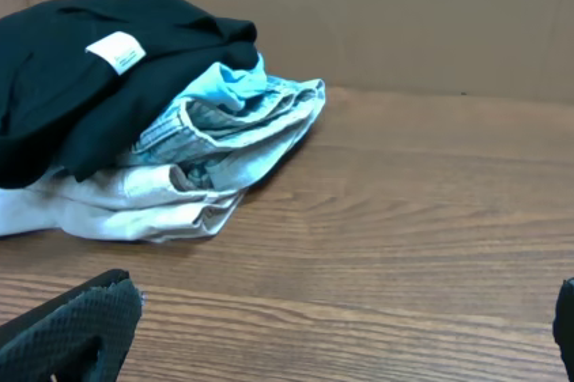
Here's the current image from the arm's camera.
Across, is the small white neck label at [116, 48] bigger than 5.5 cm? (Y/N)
N

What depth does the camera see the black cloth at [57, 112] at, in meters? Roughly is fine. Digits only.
0.28

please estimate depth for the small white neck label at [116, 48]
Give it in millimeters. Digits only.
315

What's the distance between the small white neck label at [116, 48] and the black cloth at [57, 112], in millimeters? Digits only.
62

